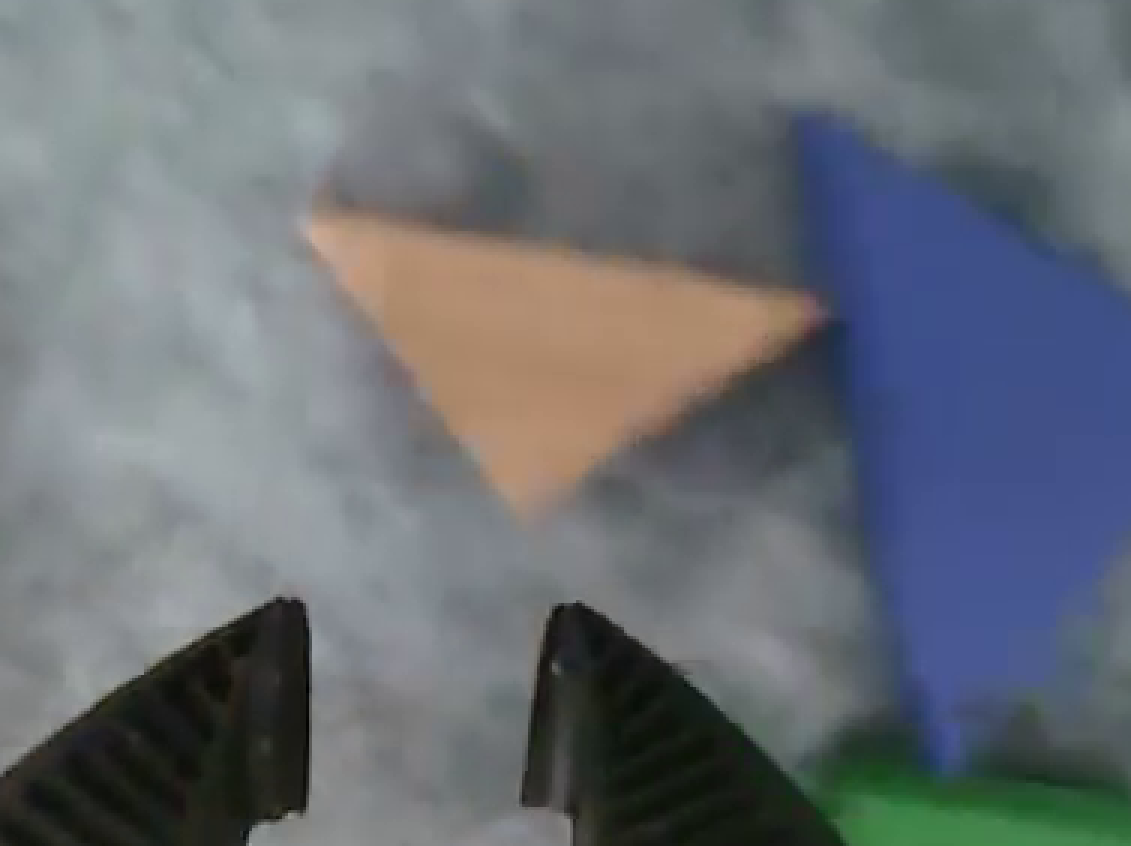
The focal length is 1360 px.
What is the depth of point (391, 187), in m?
0.13
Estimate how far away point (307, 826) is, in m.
0.15
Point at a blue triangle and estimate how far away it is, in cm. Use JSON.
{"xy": [1027, 403], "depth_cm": 12.4}
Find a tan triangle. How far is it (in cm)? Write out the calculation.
Position in the image: (553, 358)
Endpoints: (523, 511), (567, 251)
Span in pixels = sqrt((567 - 523)^2 + (511 - 251)^2) = 264 px
Physical span ≈ 2.6 cm
Depth = focal length * physical span / span in pixels = 1360 * 2.6 / 264 = 13.4 cm
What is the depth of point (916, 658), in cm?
13.3
